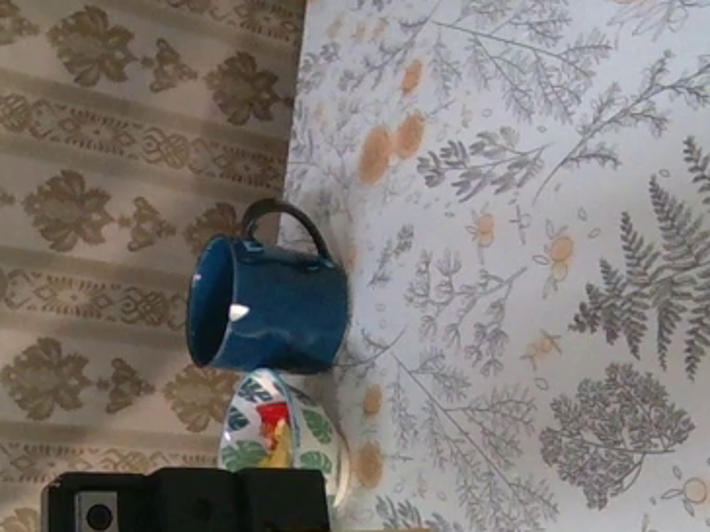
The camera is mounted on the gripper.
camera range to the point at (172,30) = 68.7 cm
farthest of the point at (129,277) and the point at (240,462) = the point at (129,277)
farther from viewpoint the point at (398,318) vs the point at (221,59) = the point at (221,59)
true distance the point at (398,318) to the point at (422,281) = 2.9 cm
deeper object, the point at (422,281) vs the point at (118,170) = the point at (118,170)
